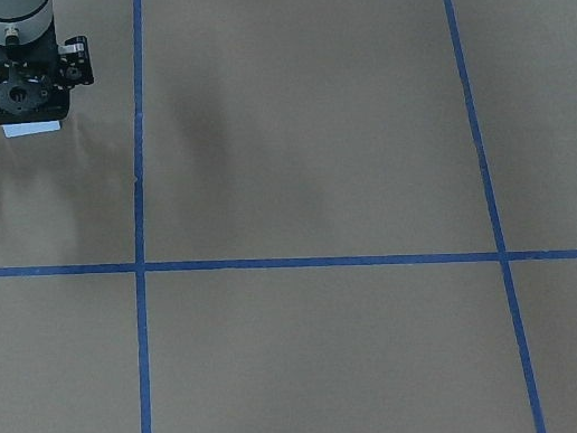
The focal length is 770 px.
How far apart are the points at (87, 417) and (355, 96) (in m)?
0.48
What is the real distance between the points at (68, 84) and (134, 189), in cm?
13.9
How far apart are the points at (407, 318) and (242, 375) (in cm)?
18.9
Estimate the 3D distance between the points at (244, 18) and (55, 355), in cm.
47.0
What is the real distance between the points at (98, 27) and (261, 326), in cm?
41.9
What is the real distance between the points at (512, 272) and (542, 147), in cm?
16.9
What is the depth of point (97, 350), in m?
0.80
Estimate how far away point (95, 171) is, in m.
0.88
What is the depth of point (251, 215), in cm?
86.4
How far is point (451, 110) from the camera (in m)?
0.93
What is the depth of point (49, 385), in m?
0.78
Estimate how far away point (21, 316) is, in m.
0.81
